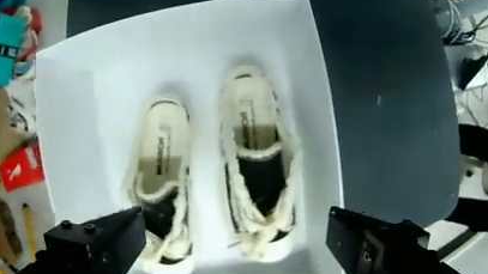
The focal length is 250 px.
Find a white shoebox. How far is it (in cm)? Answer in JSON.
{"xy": [101, 75], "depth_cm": 34.4}
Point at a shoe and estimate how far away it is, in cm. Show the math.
Location: (260, 152)
Endpoints: (225, 167), (300, 159)
Span in the image = √((300 − 225)² + (167 − 159)²) = 75 px
Actual span ≈ 8.0 cm
Distance = focal length × actual span / span in the image = 250 × 8.0 / 75 = 26.7 cm
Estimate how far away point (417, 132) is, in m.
0.364
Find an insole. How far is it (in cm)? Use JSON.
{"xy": [164, 128], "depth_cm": 32.7}
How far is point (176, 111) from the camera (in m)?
0.321
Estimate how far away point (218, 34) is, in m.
0.300
